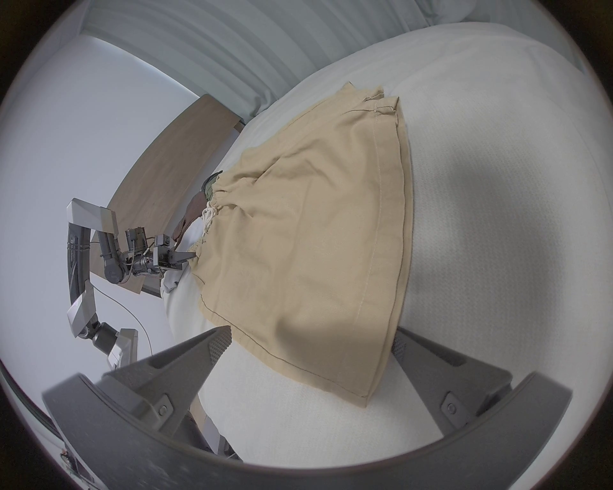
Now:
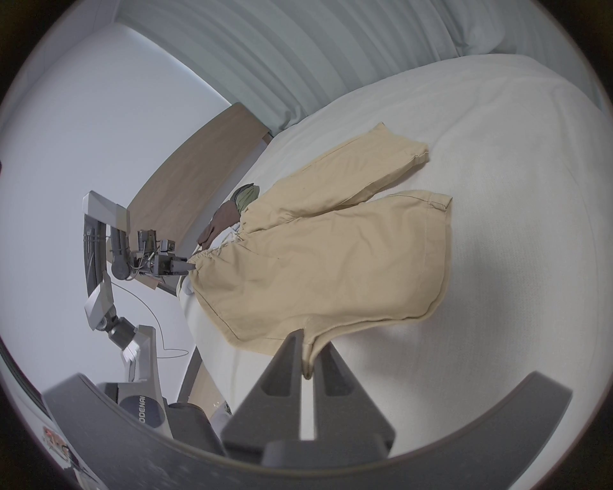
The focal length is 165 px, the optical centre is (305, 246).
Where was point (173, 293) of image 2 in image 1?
[157, 294]
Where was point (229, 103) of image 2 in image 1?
[197, 96]
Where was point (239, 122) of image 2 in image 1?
[209, 114]
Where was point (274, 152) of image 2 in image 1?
[244, 138]
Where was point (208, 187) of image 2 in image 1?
[181, 183]
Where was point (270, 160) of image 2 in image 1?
[240, 146]
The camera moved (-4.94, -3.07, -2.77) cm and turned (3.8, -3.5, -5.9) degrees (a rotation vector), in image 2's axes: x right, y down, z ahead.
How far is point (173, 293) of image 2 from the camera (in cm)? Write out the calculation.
Match in image 1: (157, 294)
Lens distortion: too large to triangulate
Depth by eye ≈ 81.3 cm
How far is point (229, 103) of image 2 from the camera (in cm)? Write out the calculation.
Match in image 1: (197, 96)
Lens distortion: too large to triangulate
Depth by eye ≈ 107.1 cm
